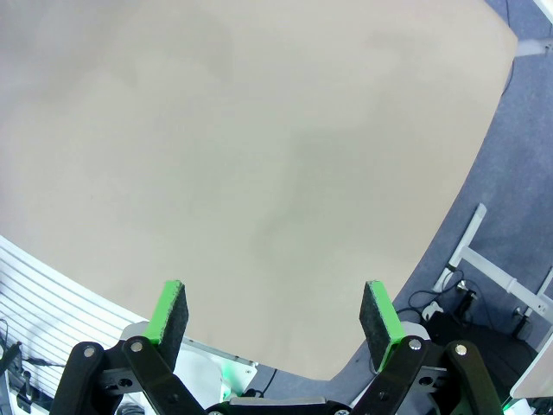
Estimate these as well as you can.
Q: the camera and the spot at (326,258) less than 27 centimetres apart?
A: No
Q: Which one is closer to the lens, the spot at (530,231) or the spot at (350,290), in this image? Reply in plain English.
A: In the depth comparison of the spot at (530,231) and the spot at (350,290), the closer one is the spot at (350,290).
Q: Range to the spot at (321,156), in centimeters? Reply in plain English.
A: The spot at (321,156) lies at roughly 33.8 centimetres from the camera.
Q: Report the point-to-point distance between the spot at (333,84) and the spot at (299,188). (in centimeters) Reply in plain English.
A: Taking depth into account, the spot at (333,84) and the spot at (299,188) are 12.1 centimetres apart.
